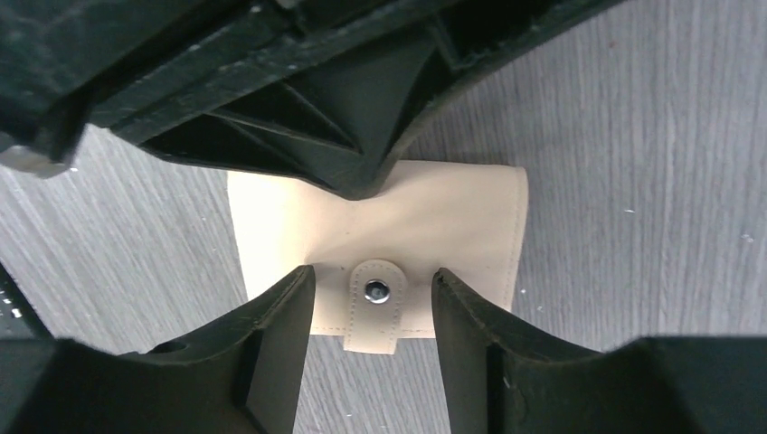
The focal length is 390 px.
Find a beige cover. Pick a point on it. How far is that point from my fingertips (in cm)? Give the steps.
Where the fingertips would meet: pixel (370, 269), depth ~ 14.9 cm
Beige cover: pixel (443, 219), depth ~ 14.2 cm
Ahead = object depth - fingertip depth = 14.2 - 14.9 = -0.7 cm
Right of the fingertips ~ 2.7 cm
Down from the fingertips ~ -1.9 cm
Total distance = sqrt(ahead**2 + right**2 + down**2) = sqrt((-0.7)**2 + 2.7**2 + (-1.9)**2) = 3.4 cm
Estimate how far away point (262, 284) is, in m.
0.156
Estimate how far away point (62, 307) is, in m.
0.184
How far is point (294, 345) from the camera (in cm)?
10.7
